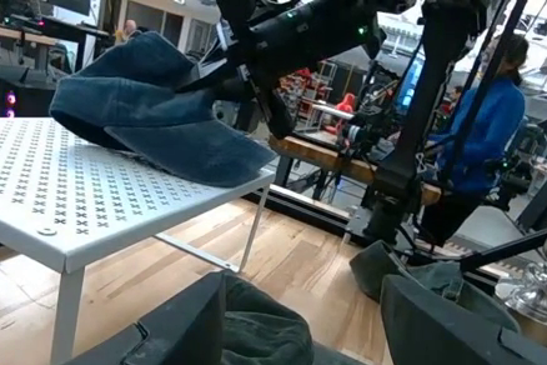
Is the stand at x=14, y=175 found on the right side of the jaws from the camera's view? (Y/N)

N

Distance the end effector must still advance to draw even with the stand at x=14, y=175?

approx. 16.0 cm

